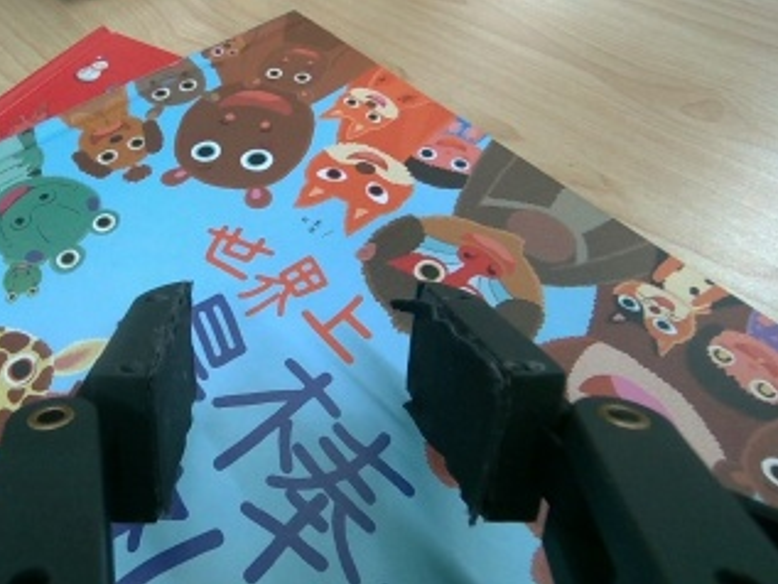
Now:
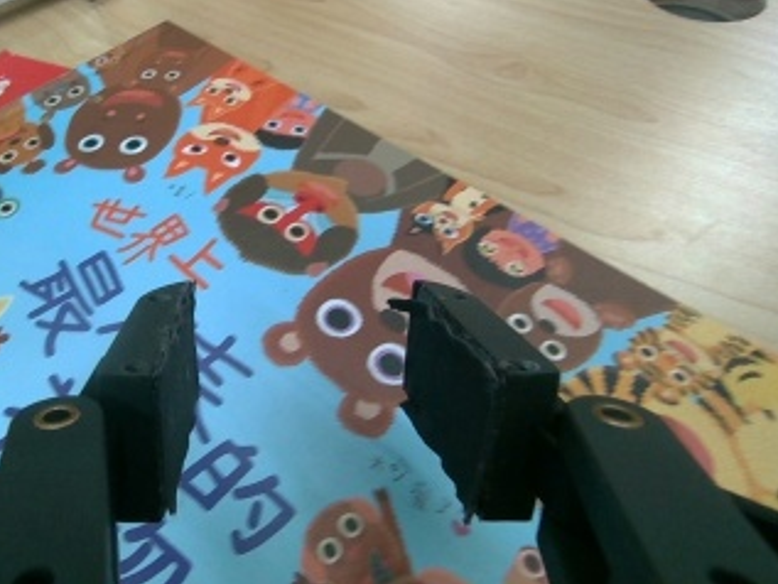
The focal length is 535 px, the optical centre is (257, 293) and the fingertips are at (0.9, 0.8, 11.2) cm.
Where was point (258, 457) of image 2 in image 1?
out of view
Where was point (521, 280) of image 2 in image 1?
[773, 409]
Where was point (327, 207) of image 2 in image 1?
[501, 271]
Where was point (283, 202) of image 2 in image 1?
[444, 257]
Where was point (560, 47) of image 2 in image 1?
[767, 85]
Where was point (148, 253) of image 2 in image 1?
[277, 305]
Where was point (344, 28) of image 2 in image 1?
[491, 37]
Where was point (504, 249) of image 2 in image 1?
[744, 359]
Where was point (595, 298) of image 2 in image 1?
out of view
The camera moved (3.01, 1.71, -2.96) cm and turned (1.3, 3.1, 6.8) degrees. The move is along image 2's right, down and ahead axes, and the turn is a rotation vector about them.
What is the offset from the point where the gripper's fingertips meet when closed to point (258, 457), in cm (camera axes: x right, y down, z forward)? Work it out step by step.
In image 1: out of view, so can't triangulate
Estimated depth ~ 11.9 cm
Right of the camera = (x - centre x) * depth / focal length = (258 - 257) * 11.9 / 535 = 0.0 cm
Down from the camera = (y - centre y) * depth / focal length = (457 - 293) * 11.9 / 535 = 3.6 cm
From the fingertips = (right, down, depth) - fingertips = (0.0, 3.6, 11.9) - (0.9, 0.8, 11.2) = (-0.9, 2.8, 0.7) cm
Would the fingertips close on that exact spot? no
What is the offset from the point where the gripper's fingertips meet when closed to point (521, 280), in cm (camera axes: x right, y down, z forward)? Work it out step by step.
In image 1: (773, 409)
Lens distortion: small
Corrected for the turn = (773, 409) rotated by (-1.3, -3.1, -6.8) degrees = (732, 358)
Disparity in x = 732 - 521 = 211 px
Pixels from centre = 732 - 257 = 475 px
Depth = (focal length * move right - pixels from centre * move ahead) / disparity = (535 * 3.01 - 475 * (-2.96)) / 211 = (1610.35 - (-1406)) / 211 = 3016.35 / 211 = 14.3 cm
Right of the camera = (x - centre x) * depth / focal length = (521 - 257) * 14.3 / 535 = 7.1 cm
Down from the camera = (y - centre y) * depth / focal length = (280 - 293) * 14.3 / 535 = -0.3 cm
From the fingertips = (right, down, depth) - fingertips = (7.1, -0.3, 14.3) - (0.9, 0.8, 11.2) = (6.2, -1.1, 3.1) cm
Would the fingertips close on that exact spot? no
